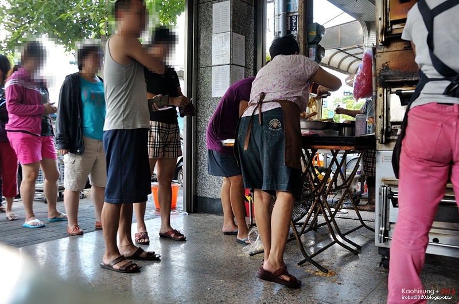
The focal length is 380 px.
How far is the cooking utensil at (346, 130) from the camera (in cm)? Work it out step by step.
Opposite edges: (338, 130), (355, 130)
Actual size ~ 15.9 cm
Size in the image = 355 - 338 = 17 px
Distance from the camera = focal length * actual size / size in the image = 380 * 15.9 / 17 = 355.4 cm
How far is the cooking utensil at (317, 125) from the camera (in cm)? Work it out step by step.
Opposite edges: (300, 124), (338, 125)
Actual size ~ 31.6 cm
Size in the image = sqrt((338 - 300)**2 + (125 - 124)**2) = 38 px
Distance from the camera = focal length * actual size / size in the image = 380 * 31.6 / 38 = 316.0 cm
